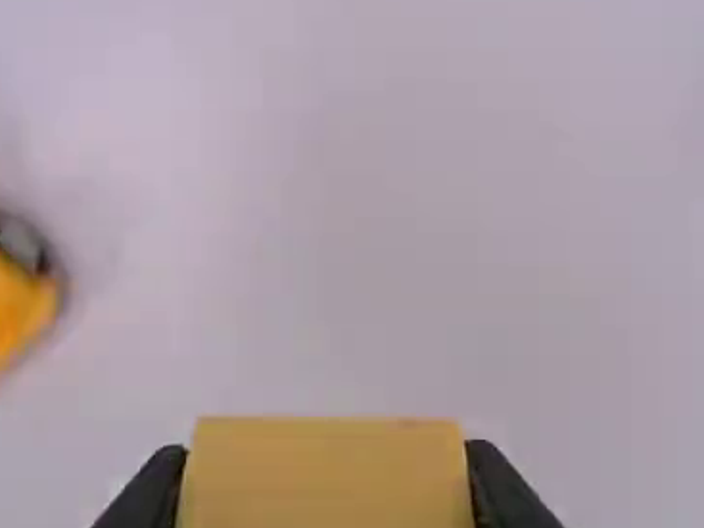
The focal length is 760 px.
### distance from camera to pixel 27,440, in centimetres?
26.0 centimetres

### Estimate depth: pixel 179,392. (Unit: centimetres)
26.1 centimetres

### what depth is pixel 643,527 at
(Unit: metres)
0.281 metres

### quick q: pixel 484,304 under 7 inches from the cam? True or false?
false

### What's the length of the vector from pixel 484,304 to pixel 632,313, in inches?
2.1 inches

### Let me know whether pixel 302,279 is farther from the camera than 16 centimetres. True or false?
true

